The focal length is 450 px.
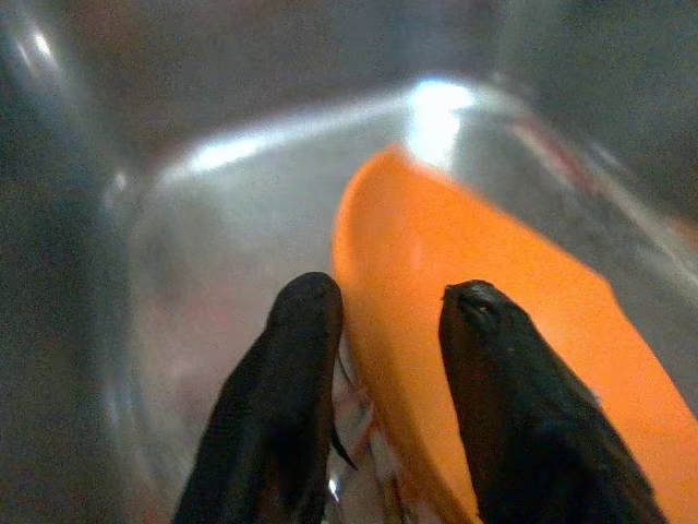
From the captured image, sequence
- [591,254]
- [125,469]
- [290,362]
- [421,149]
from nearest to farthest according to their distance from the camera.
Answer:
[290,362] < [125,469] < [591,254] < [421,149]

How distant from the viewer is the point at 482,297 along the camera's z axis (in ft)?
0.280

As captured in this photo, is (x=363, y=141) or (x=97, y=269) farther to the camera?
(x=363, y=141)

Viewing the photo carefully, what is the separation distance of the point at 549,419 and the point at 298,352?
0.123ft

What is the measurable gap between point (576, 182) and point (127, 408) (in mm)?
303

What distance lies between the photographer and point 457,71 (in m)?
0.320

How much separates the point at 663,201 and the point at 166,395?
30.5 centimetres

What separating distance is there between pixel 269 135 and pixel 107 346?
16.7 cm

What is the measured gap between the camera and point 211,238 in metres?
0.278

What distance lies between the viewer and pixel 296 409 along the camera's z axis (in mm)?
61

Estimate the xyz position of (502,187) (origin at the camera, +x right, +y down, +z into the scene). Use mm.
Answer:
(106, -53, 310)

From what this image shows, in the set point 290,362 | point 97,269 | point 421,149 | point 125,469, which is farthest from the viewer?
point 421,149

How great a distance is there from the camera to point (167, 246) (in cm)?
26.9

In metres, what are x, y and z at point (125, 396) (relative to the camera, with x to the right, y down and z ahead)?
(-0.108, 0.064, 0.210)

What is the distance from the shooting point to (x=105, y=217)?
0.244 meters

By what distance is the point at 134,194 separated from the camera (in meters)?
0.261

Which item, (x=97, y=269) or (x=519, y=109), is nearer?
(x=97, y=269)

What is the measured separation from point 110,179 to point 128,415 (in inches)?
5.09

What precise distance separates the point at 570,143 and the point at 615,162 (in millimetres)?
33

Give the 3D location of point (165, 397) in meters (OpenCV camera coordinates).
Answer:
(-0.093, 0.067, 0.219)

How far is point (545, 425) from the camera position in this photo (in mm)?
60

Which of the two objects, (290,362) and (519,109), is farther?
(519,109)

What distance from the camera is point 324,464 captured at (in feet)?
0.214
